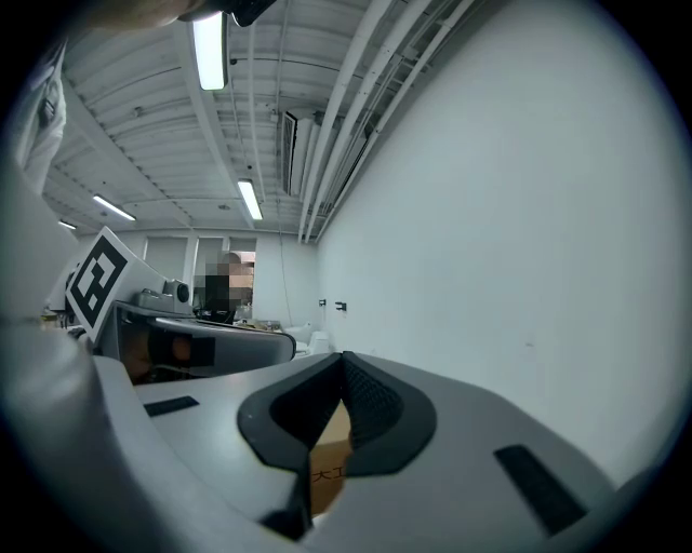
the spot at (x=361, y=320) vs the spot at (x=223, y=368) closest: The spot at (x=223, y=368)
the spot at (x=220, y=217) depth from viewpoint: 294 centimetres
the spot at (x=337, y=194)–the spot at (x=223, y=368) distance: 234 centimetres
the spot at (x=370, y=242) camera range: 139 centimetres
